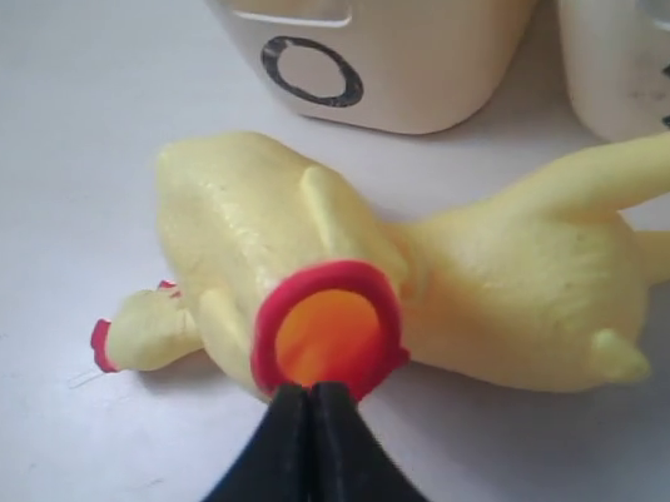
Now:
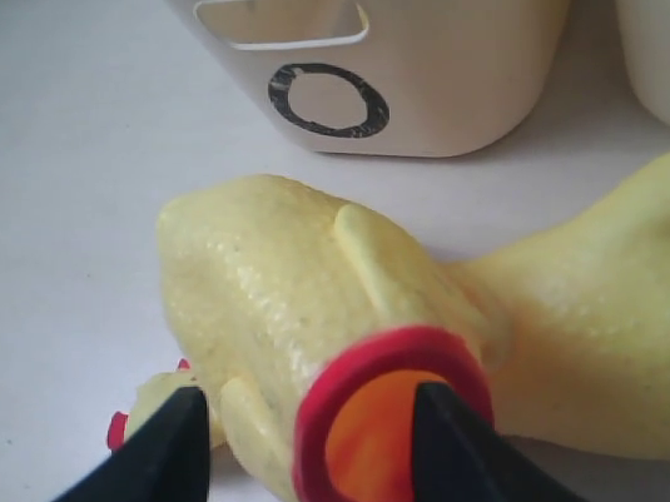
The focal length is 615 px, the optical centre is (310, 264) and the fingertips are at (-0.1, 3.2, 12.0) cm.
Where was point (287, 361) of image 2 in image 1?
[254, 275]
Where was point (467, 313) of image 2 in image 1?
[393, 258]
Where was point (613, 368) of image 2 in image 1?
[498, 313]
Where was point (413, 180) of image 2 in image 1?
[378, 151]
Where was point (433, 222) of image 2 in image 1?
[388, 187]
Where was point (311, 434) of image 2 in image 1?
[266, 329]
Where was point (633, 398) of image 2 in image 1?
[510, 338]
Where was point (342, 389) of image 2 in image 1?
[291, 299]
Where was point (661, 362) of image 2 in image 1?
[533, 312]
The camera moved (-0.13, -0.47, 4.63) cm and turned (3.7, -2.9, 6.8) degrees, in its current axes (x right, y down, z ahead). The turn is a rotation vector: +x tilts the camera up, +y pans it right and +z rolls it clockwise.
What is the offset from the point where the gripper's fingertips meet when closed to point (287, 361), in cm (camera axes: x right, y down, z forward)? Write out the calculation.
In image 1: (254, 275)
Lens distortion: small
Corrected for the turn = (254, 275) rotated by (-3.7, 2.9, -6.8) degrees = (289, 319)
Disparity in y = 319 - 361 = -42 px
Pixels from centre = 319 - 264 = 55 px
Depth = (focal length · move down - pixels from centre · move ahead) / disparity = (615 · (-0.47) - 55 · 4.63) / (-42) = (-289.05 - 254.65) / (-42) = -543.7 / (-42) = 12.9 cm
Right of the camera = (x - centre x) · depth / focal length = (287 - 310) · 12.9 / 615 = -0.5 cm
Down from the camera = (y - centre y) · depth / focal length = (361 - 264) · 12.9 / 615 = 2.0 cm
Offset = (right, down, depth) - fingertips = (-0.5, 2.0, 12.9) - (-0.1, 3.2, 12.0) = (-0.4, -1.2, 0.9) cm
If I closed now, would that point be between the fingertips? maybe
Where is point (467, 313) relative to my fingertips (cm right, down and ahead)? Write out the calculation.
In image 1: (393, 258)
Lens distortion: small
Corrected for the turn = (393, 258) rotated by (-3.7, 2.9, -6.8) degrees = (426, 286)
Disparity in x = 426 - 467 = -41 px
Pixels from centre = 426 - 310 = 116 px
Depth = (focal length · move right - pixels from centre · move ahead) / disparity = (615 · (-0.13) - 116 · 4.63) / (-41) = (-79.95 - 537.08) / (-41) = -617.03 / (-41) = 15.0 cm
Right of the camera = (x - centre x) · depth / focal length = (467 - 310) · 15.0 / 615 = 3.8 cm
Down from the camera = (y - centre y) · depth / focal length = (313 - 264) · 15.0 / 615 = 1.2 cm
Offset = (right, down, depth) - fingertips = (3.8, 1.2, 15.0) - (-0.1, 3.2, 12.0) = (3.9, -2.0, 3.0) cm
If I closed now, would that point be between the fingertips? no
